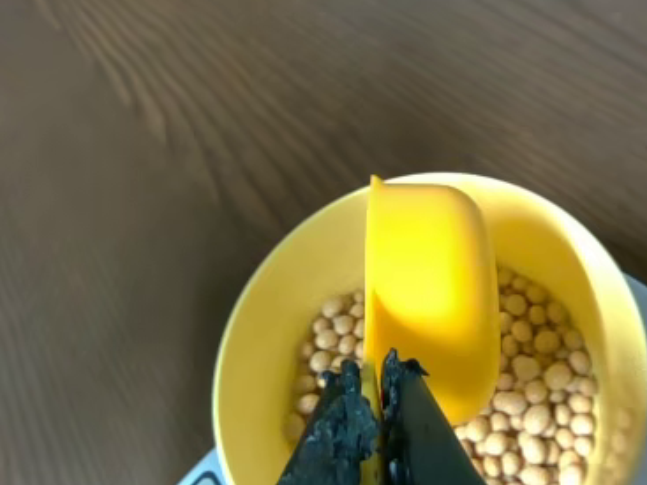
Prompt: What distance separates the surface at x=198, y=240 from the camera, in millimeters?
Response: 316 mm.

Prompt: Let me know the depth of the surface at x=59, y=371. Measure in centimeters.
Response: 30.6 cm.

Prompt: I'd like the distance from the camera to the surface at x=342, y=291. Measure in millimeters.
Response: 190 mm.

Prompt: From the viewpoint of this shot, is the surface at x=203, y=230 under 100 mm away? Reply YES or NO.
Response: NO.

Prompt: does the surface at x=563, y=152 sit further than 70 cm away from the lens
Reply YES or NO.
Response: NO.

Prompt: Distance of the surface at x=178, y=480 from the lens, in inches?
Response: 9.9 in.

